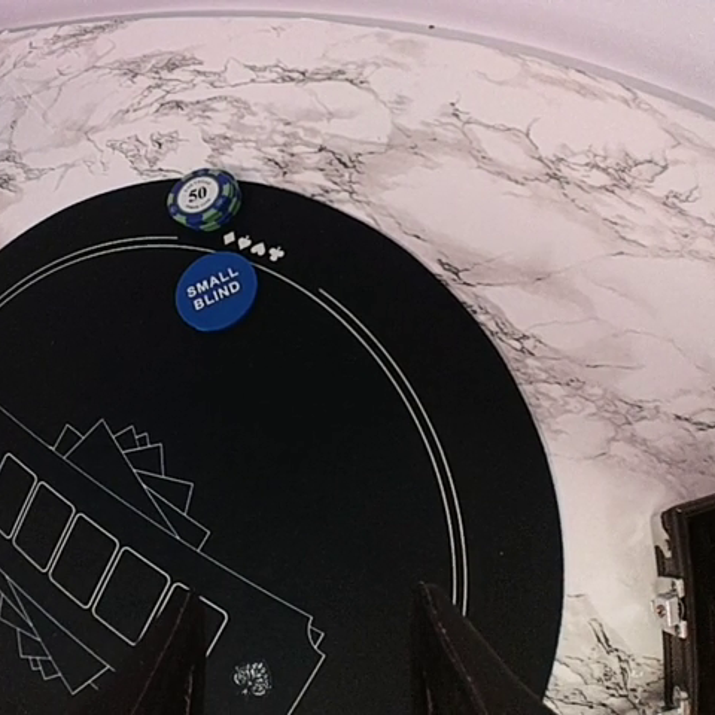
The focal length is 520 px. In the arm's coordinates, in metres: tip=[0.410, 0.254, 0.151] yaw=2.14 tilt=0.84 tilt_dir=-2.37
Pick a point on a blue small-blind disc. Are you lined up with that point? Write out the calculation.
Blue small-blind disc: pixel (216, 289)
Spot straight below the gripper: (370, 572)
Gap right in the image: about -0.076 m
Gap up in the image: about 0.150 m
Image right, in the arm's axes = (cos(yaw), sin(yaw)) = (cos(2.14), sin(2.14)) = (-0.539, 0.842)
Image up, in the arm's axes = (-sin(yaw), cos(yaw)) = (-0.842, -0.539)
Move = gap right * image right + gap up * image up = -0.076 * (-0.539, 0.842) + 0.150 * (-0.842, -0.539) = (-0.085, -0.145) m
New position = tip + move = (0.410, 0.254) + (-0.085, -0.145) = (0.325, 0.109) m
Length of the move = sqrt((-0.085)^2 + (-0.145)^2) = 0.168 m
Lined up (within 0.02 m)? 0.168 >= 0.02, so no
